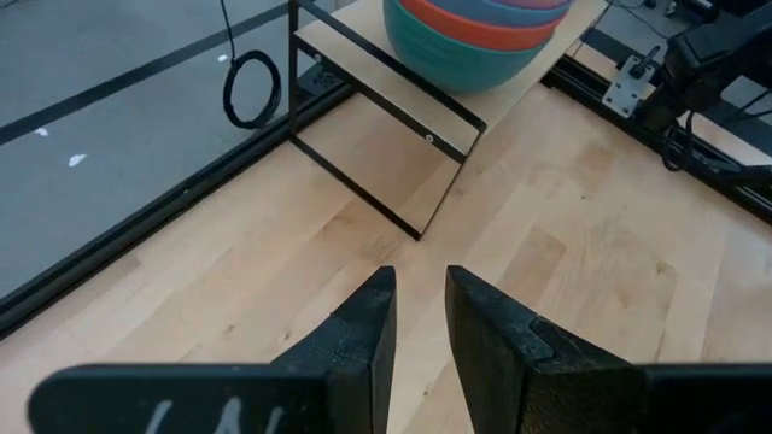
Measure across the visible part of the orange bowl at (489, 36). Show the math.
Physical size ≈ 10.1 cm
Opposite edges: (419, 20), (549, 36)
Apparent size = sqrt((549 - 419)^2 + (36 - 20)^2) = 131 px
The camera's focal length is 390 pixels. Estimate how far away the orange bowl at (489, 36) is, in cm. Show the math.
Distance = focal length * physical size / apparent size = 390 * 10.1 / 131 = 30.1 cm
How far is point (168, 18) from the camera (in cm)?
174.2
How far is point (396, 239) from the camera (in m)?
0.442
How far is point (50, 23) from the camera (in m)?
1.578
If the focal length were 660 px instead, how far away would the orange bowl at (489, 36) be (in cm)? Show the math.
Distance = focal length * physical size / apparent size = 660 * 10.1 / 131 = 50.9 cm
